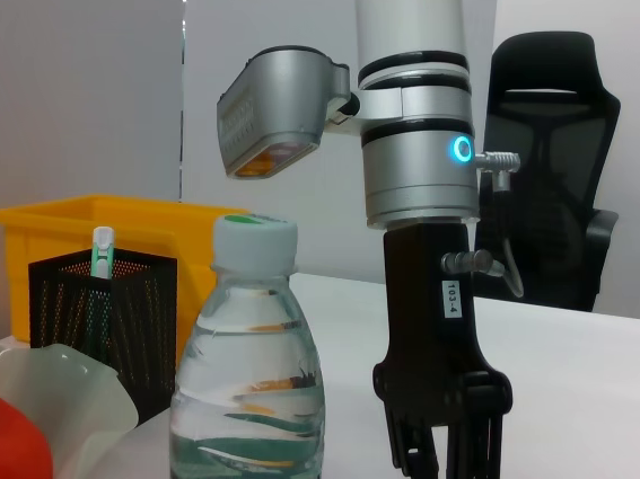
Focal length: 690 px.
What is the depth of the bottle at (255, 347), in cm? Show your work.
Real span ≈ 4.9 cm
Edge pixels: (185, 347), (315, 347)
Span in pixels = 315 - 185 = 130 px
Depth = focal length * real span / span in pixels = 690 * 4.9 / 130 = 26.0 cm
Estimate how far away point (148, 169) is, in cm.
88.4
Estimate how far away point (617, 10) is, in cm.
218.6
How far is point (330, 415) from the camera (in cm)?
49.8
